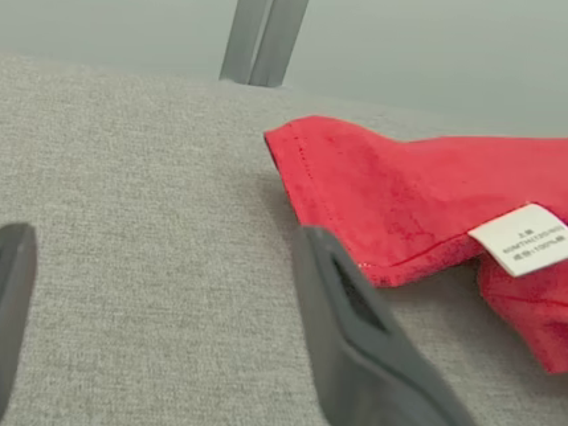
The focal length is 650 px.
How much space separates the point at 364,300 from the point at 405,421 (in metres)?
0.02

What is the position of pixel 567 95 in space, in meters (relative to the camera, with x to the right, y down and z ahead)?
(0.332, -0.142, 0.859)

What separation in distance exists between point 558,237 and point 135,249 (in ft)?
0.48

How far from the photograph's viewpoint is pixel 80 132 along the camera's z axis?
311 millimetres

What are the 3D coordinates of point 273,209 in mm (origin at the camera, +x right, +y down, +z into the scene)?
(-6, -2, 301)

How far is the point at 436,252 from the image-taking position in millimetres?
256

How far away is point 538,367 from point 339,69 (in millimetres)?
556

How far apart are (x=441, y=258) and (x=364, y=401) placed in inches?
7.16

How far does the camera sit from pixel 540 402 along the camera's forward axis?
0.25 metres

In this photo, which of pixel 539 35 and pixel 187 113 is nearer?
pixel 187 113

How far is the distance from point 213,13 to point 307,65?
0.13 m

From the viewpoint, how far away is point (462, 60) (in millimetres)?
798

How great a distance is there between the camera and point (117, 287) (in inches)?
9.07

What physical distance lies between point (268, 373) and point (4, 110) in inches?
7.73

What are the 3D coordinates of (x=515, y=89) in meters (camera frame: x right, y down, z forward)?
(0.268, -0.148, 0.838)

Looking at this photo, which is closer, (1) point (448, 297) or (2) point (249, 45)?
(1) point (448, 297)

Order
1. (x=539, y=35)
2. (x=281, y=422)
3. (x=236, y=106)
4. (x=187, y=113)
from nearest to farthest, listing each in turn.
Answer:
1. (x=281, y=422)
2. (x=187, y=113)
3. (x=236, y=106)
4. (x=539, y=35)

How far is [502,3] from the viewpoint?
2.518ft

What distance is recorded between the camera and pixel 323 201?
0.27m

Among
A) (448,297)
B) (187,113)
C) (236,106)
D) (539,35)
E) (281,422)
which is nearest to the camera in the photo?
(281,422)

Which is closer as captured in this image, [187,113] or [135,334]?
[135,334]

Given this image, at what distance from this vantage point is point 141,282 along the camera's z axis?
0.24 m

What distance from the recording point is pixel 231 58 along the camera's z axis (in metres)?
0.73
